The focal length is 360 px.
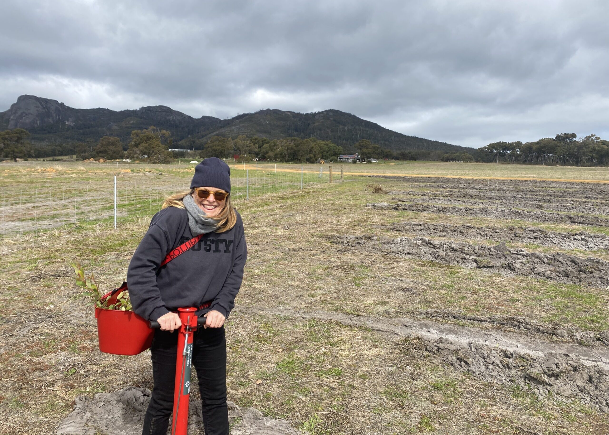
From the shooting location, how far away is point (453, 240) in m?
8.12

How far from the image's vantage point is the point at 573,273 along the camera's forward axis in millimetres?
5758

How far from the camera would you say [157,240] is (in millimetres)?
1790

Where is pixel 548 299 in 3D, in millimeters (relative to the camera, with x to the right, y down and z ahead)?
(3254, 1099, 4777)

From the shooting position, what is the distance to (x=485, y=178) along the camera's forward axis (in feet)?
115

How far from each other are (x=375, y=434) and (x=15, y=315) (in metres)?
4.08

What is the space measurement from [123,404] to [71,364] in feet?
3.15

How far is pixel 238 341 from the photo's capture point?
362cm

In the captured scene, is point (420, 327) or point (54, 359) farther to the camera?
point (420, 327)

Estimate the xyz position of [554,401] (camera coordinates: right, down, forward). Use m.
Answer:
(1.93, 1.41, 2.76)

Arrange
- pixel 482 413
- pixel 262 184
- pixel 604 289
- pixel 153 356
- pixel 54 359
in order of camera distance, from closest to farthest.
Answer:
pixel 153 356
pixel 482 413
pixel 54 359
pixel 604 289
pixel 262 184

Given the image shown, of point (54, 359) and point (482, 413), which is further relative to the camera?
point (54, 359)

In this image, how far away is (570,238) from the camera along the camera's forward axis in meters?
8.22

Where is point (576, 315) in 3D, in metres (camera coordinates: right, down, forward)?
(3.26, 1.17, 4.29)

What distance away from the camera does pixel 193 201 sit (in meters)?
1.92

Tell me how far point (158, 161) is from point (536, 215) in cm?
7261

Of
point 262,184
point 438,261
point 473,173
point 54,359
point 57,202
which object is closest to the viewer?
point 54,359

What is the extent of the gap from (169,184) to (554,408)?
23.2 m

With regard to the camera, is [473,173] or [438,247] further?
[473,173]

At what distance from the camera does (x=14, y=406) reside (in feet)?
8.51

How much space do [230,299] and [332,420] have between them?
1280 millimetres

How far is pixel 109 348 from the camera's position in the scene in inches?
71.4

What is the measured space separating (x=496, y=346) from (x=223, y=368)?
9.17 ft
